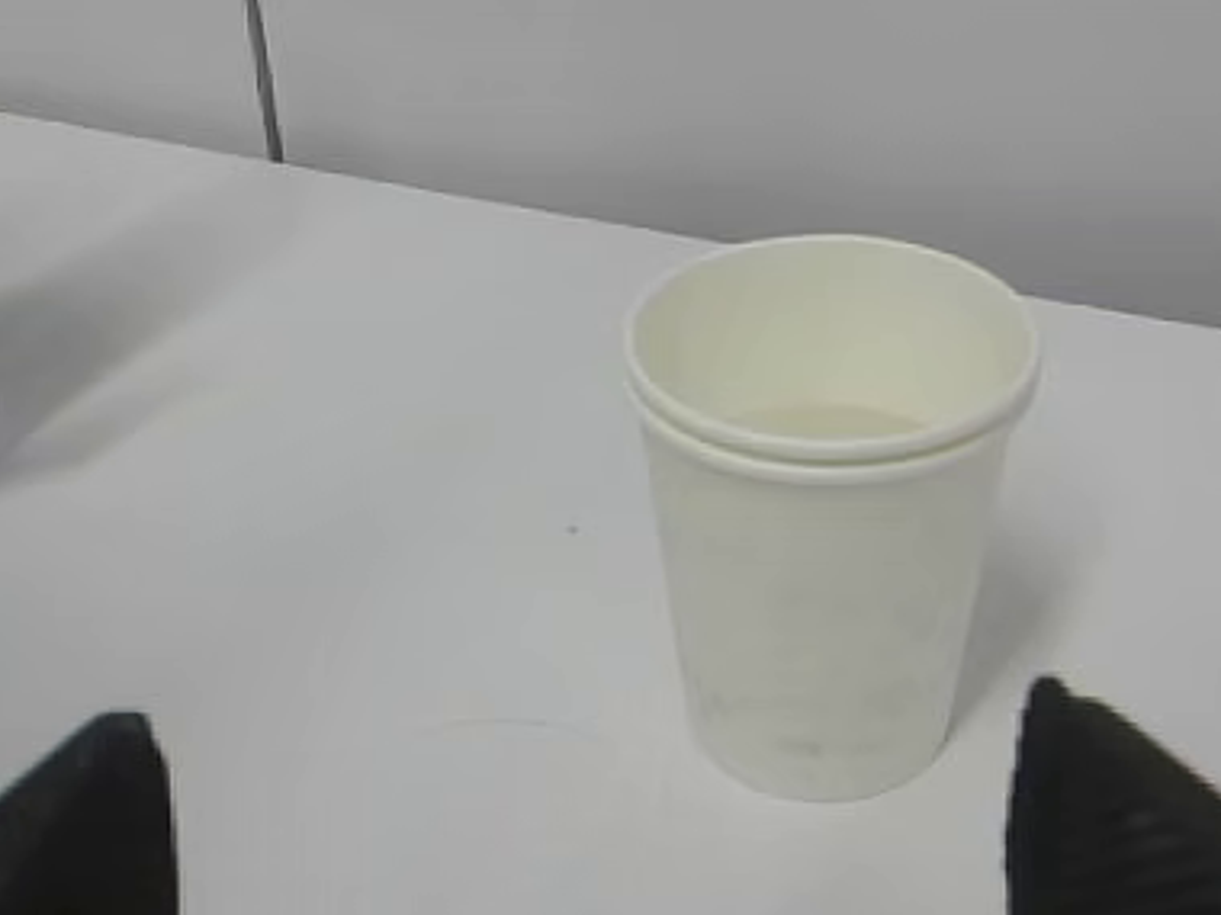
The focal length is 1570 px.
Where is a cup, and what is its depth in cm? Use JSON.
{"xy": [830, 521], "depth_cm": 25.5}
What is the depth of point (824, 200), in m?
0.497
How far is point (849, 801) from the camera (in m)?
0.289
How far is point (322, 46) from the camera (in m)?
0.545
